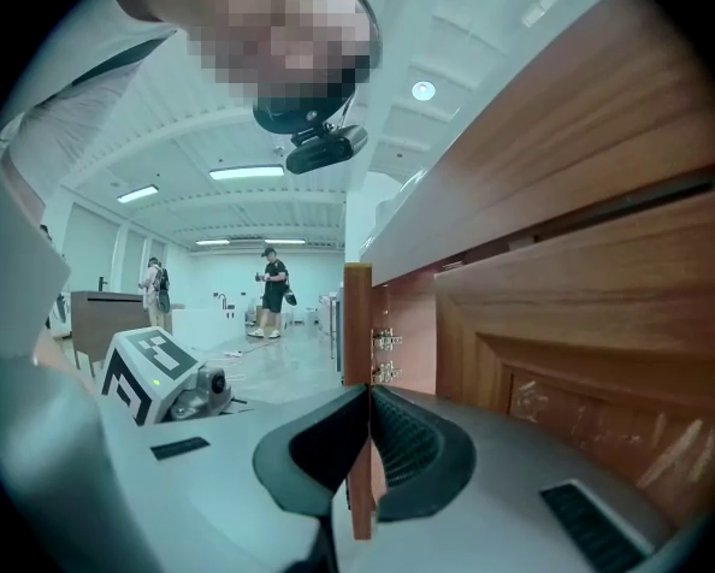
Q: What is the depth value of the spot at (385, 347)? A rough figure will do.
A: Approx. 39 centimeters
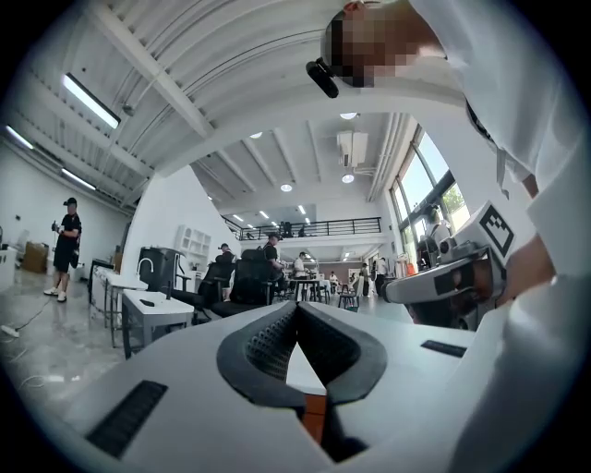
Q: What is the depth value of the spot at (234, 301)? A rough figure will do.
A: Approx. 153 centimeters
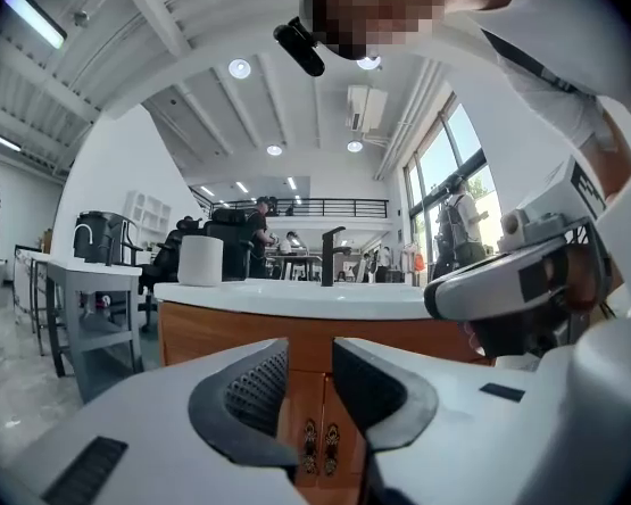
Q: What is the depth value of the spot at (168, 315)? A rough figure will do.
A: Approx. 23 centimeters
